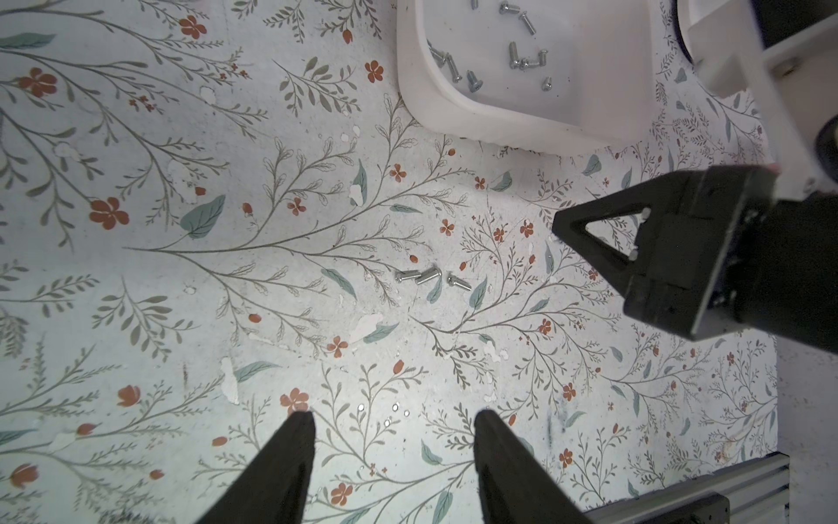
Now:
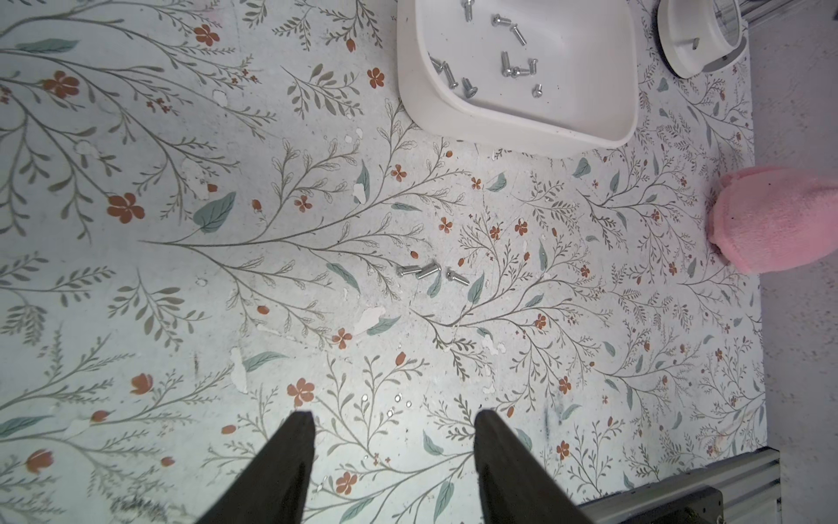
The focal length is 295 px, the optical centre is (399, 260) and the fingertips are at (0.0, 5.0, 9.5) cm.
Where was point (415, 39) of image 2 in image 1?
[414, 29]
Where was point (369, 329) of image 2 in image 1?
[366, 337]
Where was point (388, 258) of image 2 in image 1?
[386, 263]
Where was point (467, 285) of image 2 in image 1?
[468, 290]
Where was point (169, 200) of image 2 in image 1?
[154, 205]
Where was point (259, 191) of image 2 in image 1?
[250, 194]
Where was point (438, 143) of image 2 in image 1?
[440, 141]
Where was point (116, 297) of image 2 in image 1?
[100, 306]
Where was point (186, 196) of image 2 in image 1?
[172, 200]
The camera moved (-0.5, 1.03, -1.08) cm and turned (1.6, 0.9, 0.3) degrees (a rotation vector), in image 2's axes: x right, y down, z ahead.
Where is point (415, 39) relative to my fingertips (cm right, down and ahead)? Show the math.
Same point in image 1: (414, 29)
Lens distortion: small
With the camera's turn undone = (414, 29) rotated by (-1.6, -0.9, -0.3) degrees = (408, 42)
Parallax in x = 408 - 415 = -7 px, too small to triangulate
Estimated depth ≈ 20.5 cm
Right of the camera ≈ 1.1 cm
Down from the camera ≈ -14.5 cm
From the fingertips = (right, down, depth) - fingertips = (1.1, -14.5, 20.5) - (0.0, 5.0, 9.5) = (1.1, -19.5, 11.0) cm
Between the fingers? no
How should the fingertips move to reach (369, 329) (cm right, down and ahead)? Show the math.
Same point in image 1: (366, 337)
Lens distortion: small
With the camera's turn undone = (366, 337) rotated by (-1.6, -0.9, -0.3) degrees = (361, 346)
Parallax in y = 346 - 329 = 17 px
Pixels from centre = 346 - 260 = 86 px
Depth = (focal length · move down - pixels from centre · move ahead) / parallax = (295 · 1.03 - 86 · (-1.08)) / 17 = (303.85 - (-92.88)) / 17 = 396.73 / 17 = 23.3 cm
Right of the camera ≈ -2.3 cm
Down from the camera ≈ 5.2 cm
From the fingertips = (right, down, depth) - fingertips = (-2.3, 5.2, 23.3) - (0.0, 5.0, 9.5) = (-2.3, 0.2, 13.8) cm
Between the fingers? no
